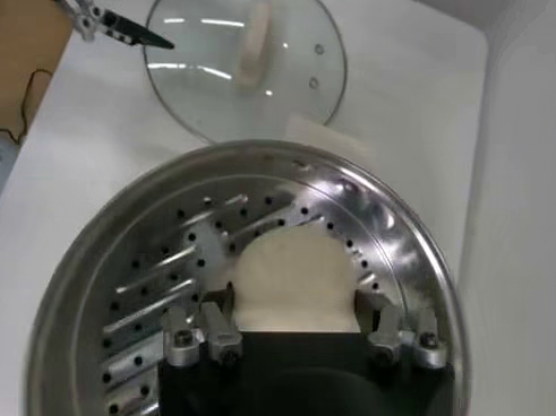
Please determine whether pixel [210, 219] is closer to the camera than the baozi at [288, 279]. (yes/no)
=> no
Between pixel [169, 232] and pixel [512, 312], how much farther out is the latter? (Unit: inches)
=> Something like 5.0 in.
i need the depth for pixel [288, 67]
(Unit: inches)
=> I'd say 20.7 in.
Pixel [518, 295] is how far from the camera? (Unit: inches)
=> 17.3 in from the camera.
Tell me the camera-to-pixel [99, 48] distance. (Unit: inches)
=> Pixel [99, 48] sits about 18.8 in away.
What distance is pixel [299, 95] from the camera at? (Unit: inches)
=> It's roughly 20.5 in from the lens.
